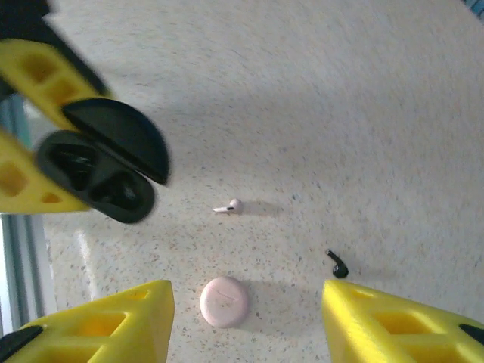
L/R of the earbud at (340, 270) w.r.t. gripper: right
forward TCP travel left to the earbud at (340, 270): 17.6 centimetres
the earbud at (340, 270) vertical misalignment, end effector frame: down 15.1 centimetres
